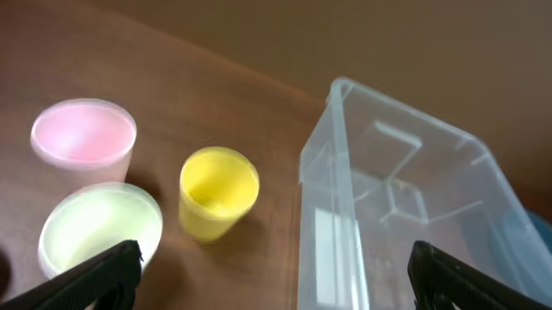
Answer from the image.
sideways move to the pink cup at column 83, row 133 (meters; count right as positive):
-0.196
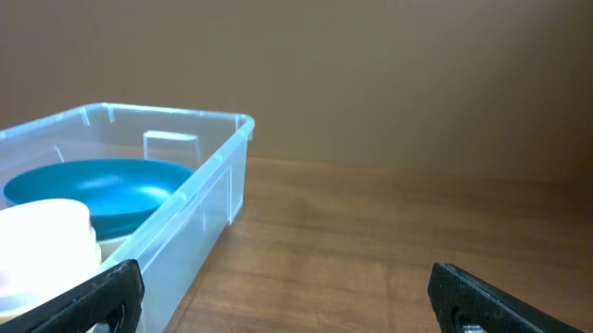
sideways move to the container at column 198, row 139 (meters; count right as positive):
-0.149
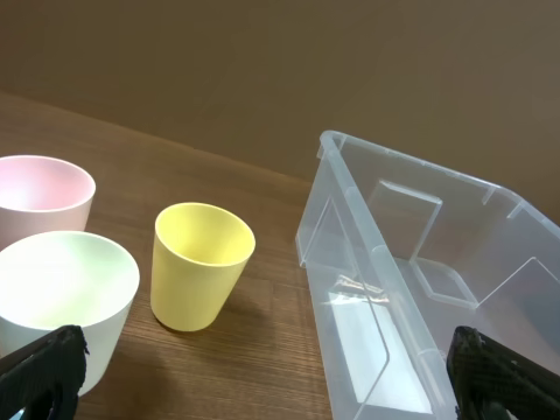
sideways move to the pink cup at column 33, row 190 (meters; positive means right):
-0.188
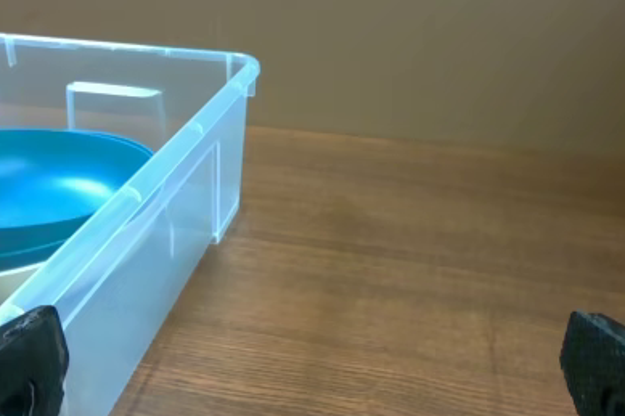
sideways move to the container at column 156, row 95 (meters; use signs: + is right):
-0.154
